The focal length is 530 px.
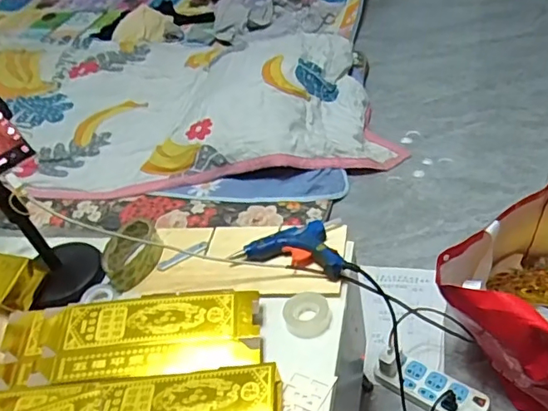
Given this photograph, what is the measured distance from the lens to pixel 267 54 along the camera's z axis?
149.8 centimetres

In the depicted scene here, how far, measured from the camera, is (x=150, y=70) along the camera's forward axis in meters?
1.728

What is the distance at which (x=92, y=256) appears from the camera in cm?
75.7

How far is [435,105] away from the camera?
1503mm

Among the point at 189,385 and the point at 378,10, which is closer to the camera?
the point at 189,385

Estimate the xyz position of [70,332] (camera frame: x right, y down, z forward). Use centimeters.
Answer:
(-22.1, 14.4, 61.1)

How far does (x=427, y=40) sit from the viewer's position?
177.3 cm

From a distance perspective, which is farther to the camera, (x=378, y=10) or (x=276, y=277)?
(x=378, y=10)

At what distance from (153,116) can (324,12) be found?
727 mm

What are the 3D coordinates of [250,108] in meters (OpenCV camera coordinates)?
(-0.047, -0.227, 1.354)

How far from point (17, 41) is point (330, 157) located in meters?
1.316

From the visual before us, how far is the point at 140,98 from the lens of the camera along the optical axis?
5.456 feet

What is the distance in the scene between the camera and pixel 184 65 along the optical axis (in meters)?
1.721

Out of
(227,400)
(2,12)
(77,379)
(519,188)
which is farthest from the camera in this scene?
(2,12)

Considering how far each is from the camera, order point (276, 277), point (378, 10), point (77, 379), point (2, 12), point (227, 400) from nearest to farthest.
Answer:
point (227, 400)
point (77, 379)
point (276, 277)
point (378, 10)
point (2, 12)

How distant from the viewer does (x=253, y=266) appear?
0.675 meters

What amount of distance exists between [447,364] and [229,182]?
26.91 inches

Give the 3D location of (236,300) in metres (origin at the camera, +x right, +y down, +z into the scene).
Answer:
(-0.041, 0.113, 0.626)

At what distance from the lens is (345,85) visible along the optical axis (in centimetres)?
147.7

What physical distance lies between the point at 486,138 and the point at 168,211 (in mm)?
833

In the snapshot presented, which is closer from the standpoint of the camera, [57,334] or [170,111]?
[57,334]

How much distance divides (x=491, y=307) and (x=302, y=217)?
1.890 feet

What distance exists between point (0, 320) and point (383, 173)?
0.912 meters
